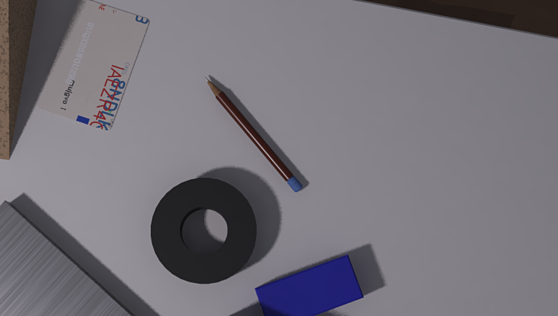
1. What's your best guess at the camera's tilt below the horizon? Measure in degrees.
81
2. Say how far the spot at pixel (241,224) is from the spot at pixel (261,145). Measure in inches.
2.3
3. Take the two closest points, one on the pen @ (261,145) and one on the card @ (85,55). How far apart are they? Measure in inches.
2.0
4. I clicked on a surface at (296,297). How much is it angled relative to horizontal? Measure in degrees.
0
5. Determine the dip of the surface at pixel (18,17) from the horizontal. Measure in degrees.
90
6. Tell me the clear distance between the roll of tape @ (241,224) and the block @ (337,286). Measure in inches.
0.6
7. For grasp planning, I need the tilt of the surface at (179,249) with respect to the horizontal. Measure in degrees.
0
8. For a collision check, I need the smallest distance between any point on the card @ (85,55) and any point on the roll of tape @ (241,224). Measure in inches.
2.5
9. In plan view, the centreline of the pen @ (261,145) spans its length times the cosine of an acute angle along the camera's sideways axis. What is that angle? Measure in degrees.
50
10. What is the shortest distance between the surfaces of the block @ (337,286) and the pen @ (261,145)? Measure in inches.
2.1
